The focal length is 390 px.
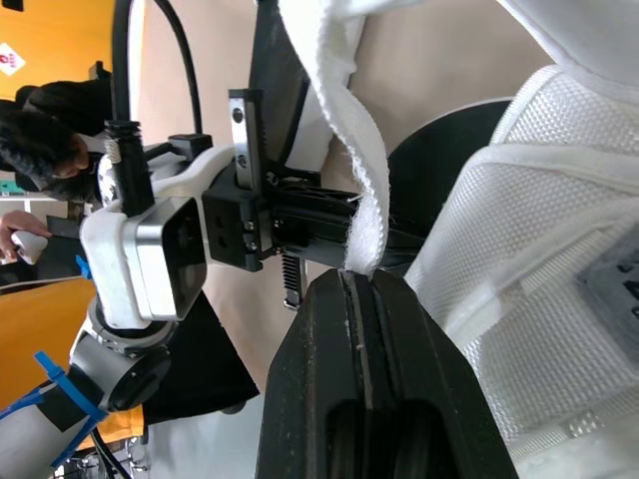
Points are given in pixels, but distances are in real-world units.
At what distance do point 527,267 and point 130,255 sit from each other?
0.125 m

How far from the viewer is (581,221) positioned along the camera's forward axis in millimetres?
94

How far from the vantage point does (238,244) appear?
6.99 inches

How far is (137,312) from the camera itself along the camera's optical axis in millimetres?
149

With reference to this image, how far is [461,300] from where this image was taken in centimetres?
10.8

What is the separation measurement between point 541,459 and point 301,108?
0.188 m

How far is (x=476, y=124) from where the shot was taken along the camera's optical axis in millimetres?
148

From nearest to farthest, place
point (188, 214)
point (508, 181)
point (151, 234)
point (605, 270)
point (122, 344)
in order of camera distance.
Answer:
point (605, 270) → point (508, 181) → point (151, 234) → point (188, 214) → point (122, 344)

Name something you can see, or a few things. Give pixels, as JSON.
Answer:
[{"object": "strap", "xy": [364, 190]}]

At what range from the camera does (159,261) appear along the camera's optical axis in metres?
0.138

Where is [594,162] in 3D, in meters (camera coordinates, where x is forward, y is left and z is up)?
(0.097, -0.068, 0.020)

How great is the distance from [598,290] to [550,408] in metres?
0.028

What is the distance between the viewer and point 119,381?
0.980 ft

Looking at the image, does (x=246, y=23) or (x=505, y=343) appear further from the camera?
(x=246, y=23)

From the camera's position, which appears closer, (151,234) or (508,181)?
(508,181)

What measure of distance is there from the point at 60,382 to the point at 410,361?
33.4cm

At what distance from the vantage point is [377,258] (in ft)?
0.307

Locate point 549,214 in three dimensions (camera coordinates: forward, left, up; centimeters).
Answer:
(9.9, -5.8, 0.7)
